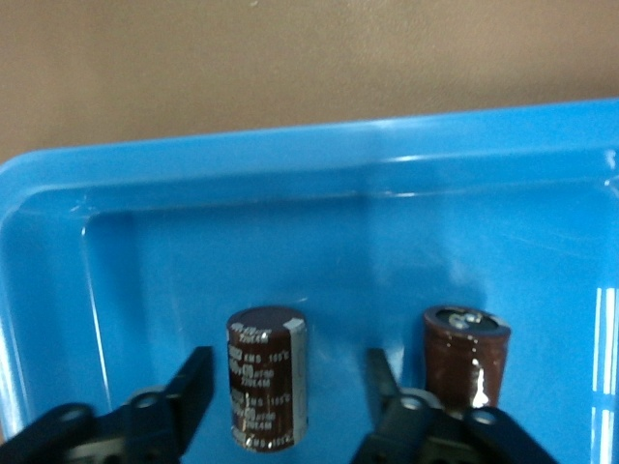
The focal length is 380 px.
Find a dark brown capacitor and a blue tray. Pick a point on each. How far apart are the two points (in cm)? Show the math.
Dark brown capacitor: at (467, 338), depth ≈ 12.7 cm
Blue tray: at (360, 224), depth ≈ 14.7 cm
Gap across the image ≈ 5.2 cm
Depth gap = 14.7 − 12.7 = 2.0 cm
Total distance = √(gap across the image² + depth gap²) = √(5.2² + 2.0²) = 5.6 cm
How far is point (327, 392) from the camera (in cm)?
16.0
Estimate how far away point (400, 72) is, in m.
0.140
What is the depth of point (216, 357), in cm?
16.3
